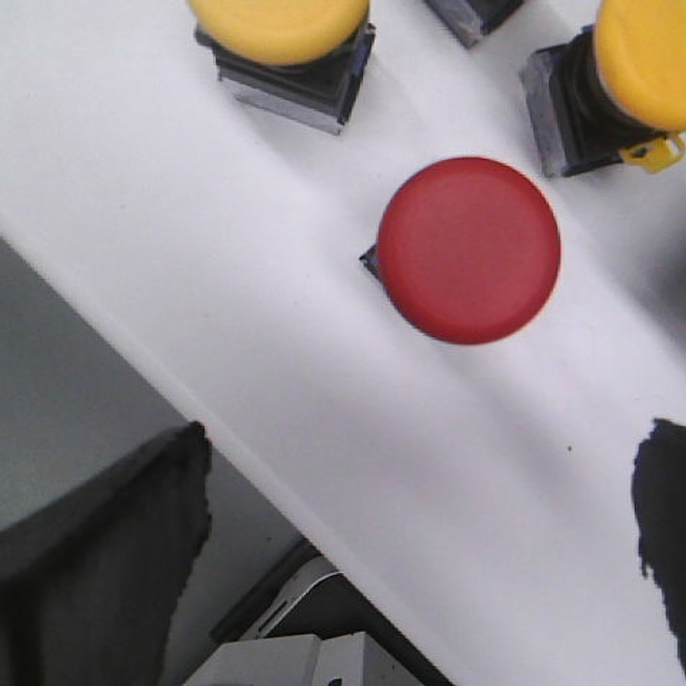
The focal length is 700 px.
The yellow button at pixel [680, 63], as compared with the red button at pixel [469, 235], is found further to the right in the image.
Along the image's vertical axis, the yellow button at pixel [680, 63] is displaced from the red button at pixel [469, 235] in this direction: up.
